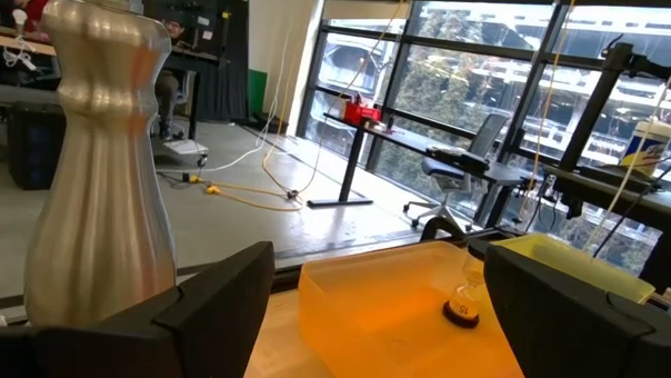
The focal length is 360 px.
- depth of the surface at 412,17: 3.97 m.
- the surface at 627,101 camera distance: 2.52 m.
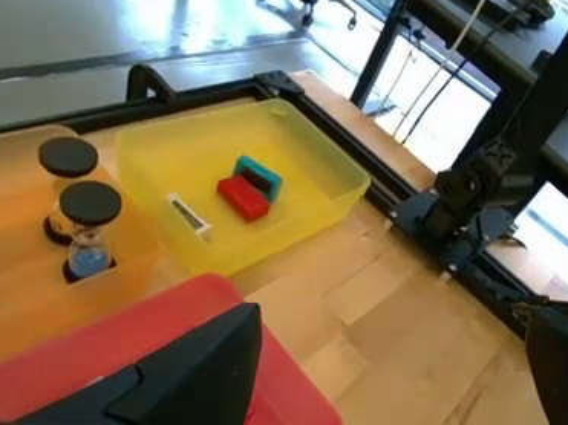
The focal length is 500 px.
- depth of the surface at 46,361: 0.38 m.
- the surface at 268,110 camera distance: 0.71 m.
